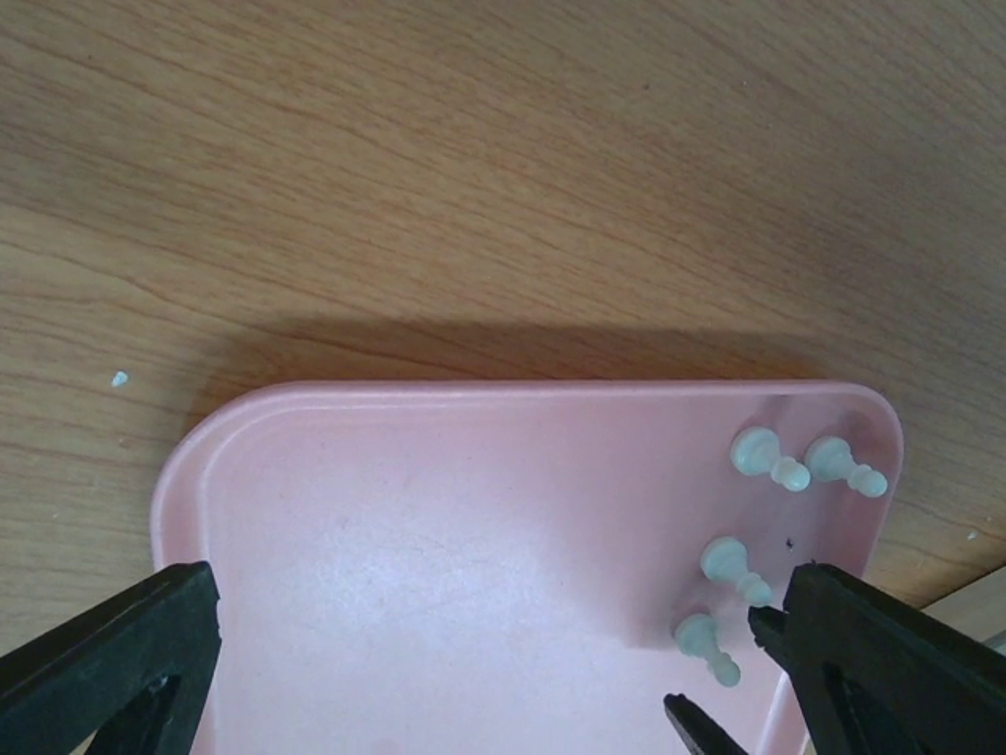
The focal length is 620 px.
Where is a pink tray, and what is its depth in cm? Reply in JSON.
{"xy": [456, 565], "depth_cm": 17.8}
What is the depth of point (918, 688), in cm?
6.5
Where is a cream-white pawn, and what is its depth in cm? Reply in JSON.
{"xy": [725, 557], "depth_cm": 20.2}
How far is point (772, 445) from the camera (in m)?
0.19
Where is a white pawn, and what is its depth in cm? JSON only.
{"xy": [756, 455], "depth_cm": 18.9}
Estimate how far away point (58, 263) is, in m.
0.13
